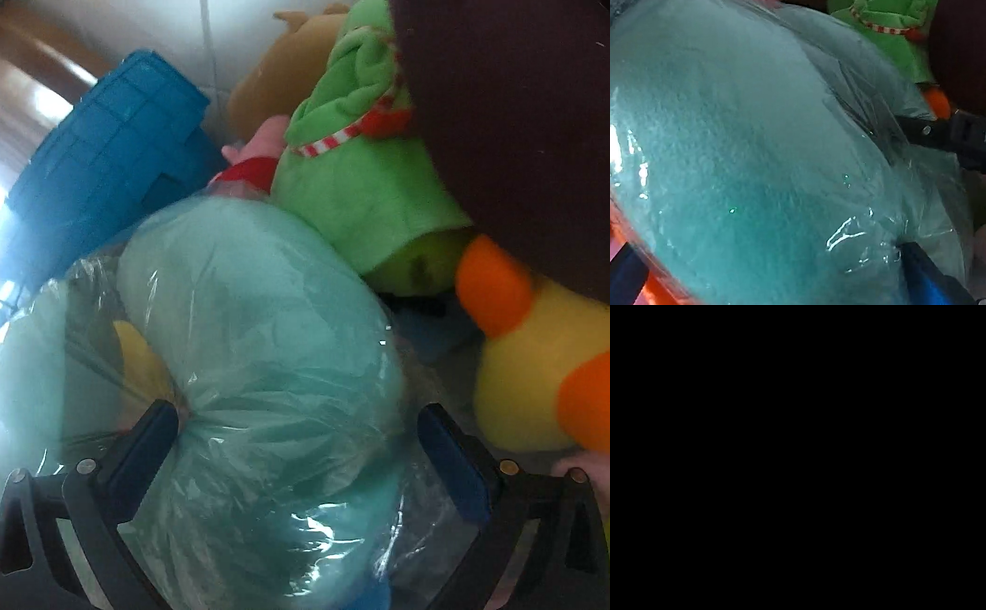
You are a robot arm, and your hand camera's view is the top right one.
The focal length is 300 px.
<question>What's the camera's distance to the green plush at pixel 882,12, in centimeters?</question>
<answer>Close to 28.6 centimeters.</answer>
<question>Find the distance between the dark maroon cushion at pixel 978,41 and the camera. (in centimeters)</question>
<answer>26.5 centimeters or so.</answer>
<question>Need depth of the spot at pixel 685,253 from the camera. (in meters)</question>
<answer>Estimated at 0.085 meters.</answer>
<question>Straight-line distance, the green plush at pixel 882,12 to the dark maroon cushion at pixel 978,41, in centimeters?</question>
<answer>Close to 11.3 centimeters.</answer>
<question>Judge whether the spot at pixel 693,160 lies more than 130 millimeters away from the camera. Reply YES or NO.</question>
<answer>NO.</answer>
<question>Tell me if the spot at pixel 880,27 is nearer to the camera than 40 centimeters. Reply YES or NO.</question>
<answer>YES.</answer>
